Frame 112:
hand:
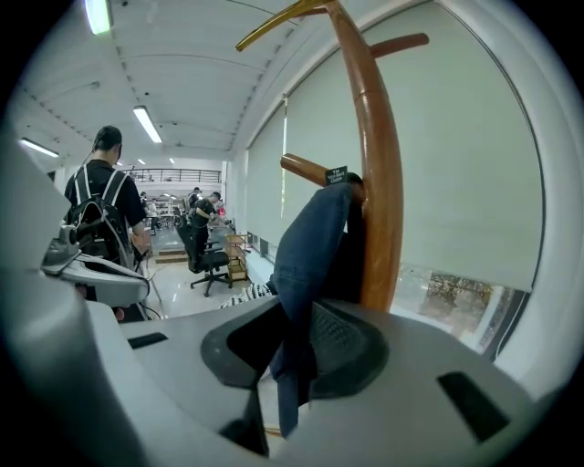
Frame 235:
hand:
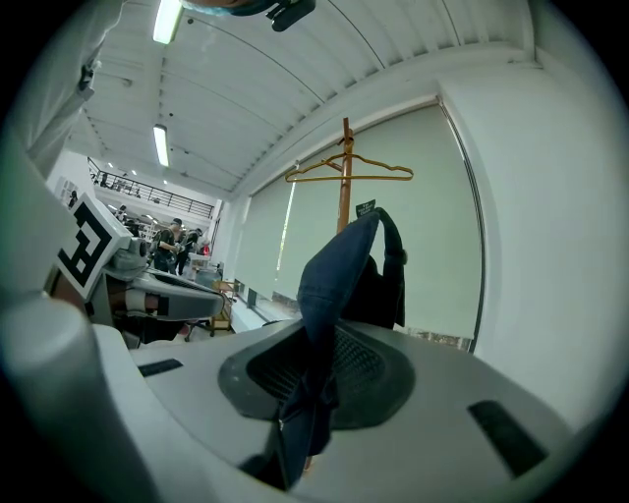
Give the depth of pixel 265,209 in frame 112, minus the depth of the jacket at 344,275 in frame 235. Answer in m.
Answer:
1.8
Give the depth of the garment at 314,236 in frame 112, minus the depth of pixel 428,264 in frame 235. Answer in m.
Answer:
-0.6
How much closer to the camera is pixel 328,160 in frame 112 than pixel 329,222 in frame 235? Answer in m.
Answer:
0.4
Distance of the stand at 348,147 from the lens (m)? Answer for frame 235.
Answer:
0.5
